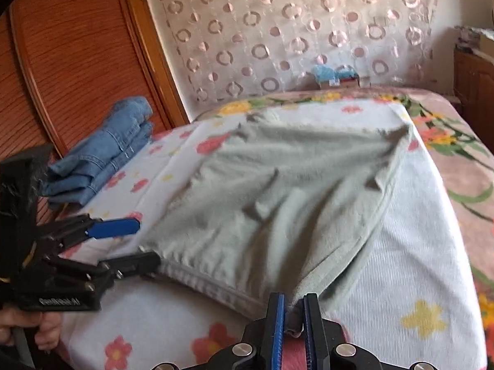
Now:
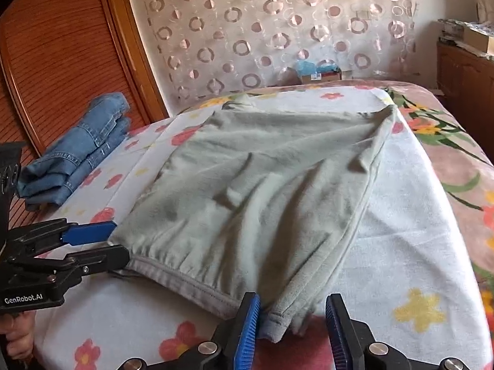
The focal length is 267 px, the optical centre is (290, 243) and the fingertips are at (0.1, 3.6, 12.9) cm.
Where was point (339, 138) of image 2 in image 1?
[358, 157]
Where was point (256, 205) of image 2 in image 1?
[282, 220]
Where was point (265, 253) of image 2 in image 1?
[289, 264]
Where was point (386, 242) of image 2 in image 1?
[398, 257]
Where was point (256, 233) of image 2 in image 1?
[282, 246]
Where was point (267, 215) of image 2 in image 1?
[292, 229]
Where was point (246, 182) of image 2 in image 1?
[273, 197]
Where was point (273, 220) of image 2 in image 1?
[297, 233]
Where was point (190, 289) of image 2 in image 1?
[224, 294]
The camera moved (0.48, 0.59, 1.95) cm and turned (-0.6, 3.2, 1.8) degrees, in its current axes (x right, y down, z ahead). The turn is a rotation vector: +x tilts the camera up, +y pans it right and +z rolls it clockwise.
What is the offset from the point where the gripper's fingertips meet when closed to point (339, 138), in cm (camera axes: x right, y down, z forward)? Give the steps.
Same point in image 1: (358, 157)
Lens distortion: too large to triangulate
Depth ≈ 21.5 cm
Right of the camera ≈ 4.2 cm
Down from the camera ≈ -9.1 cm
From the fingertips = (right, down, depth) - fingertips = (4.2, -9.1, 21.5) - (0.1, 3.6, 12.9) = (4.1, -12.7, 8.6) cm
Between the fingers? no
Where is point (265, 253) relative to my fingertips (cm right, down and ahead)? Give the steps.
Same point in image 1: (289, 264)
Lens distortion: small
Corrected for the turn = (289, 264) rotated by (0.6, -3.2, -1.8) degrees = (275, 261)
Shift in x = 275 - 265 = 10 px
Pixels from centre = 275 - 290 = -15 px
Depth = (focal length * move right - pixels from centre * move ahead) / shift = (267 * 0.48 - (-15) * 1.95) / 10 = (128.16 - (-29.25)) / 10 = 157.41 / 10 = 15.7 cm
Right of the camera = (x - centre x) * depth / focal length = (265 - 290) * 15.7 / 267 = -1.5 cm
Down from the camera = (y - centre y) * depth / focal length = (253 - 243) * 15.7 / 267 = 0.6 cm
From the fingertips = (right, down, depth) - fingertips = (-1.5, 0.6, 15.7) - (0.1, 3.6, 12.9) = (-1.6, -3.0, 2.8) cm
Between the fingers? no
